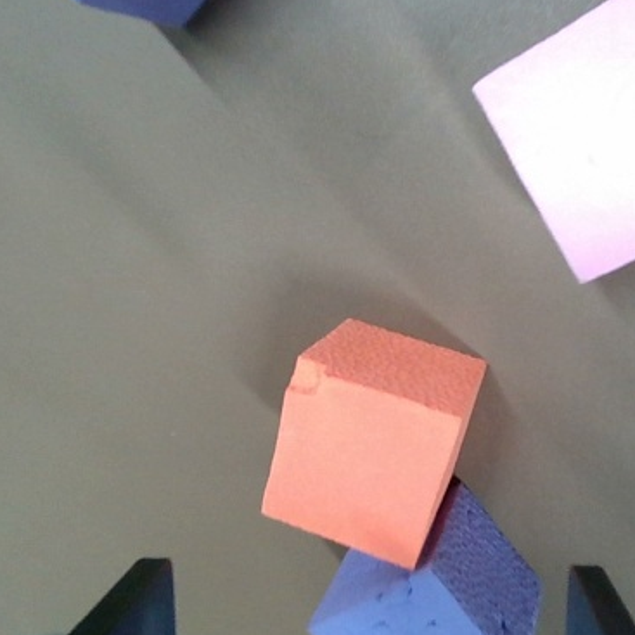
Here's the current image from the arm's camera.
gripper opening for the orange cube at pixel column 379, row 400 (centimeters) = 6.0
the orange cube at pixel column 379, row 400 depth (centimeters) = 21.6
